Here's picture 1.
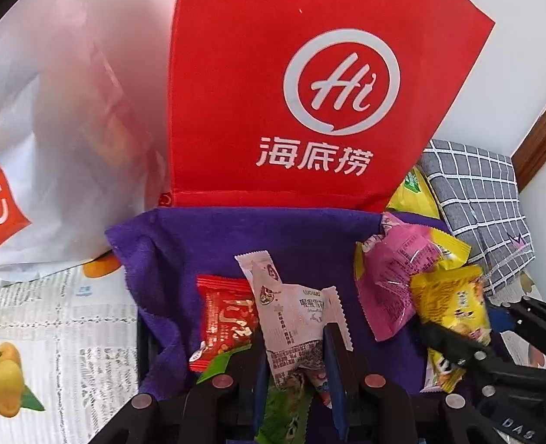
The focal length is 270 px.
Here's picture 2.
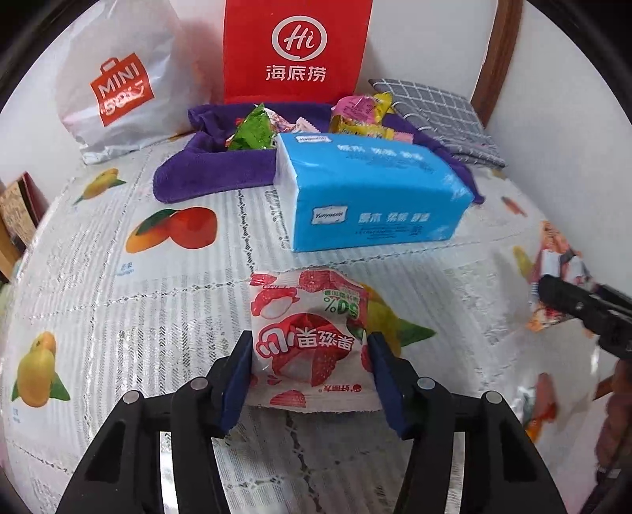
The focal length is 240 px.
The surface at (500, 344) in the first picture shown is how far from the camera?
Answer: about 18.1cm
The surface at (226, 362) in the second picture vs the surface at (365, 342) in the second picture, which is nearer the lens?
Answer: the surface at (226, 362) in the second picture
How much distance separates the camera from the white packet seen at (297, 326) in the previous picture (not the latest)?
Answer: about 10.7cm
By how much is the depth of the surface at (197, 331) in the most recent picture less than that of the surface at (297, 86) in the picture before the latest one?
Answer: 3.0cm
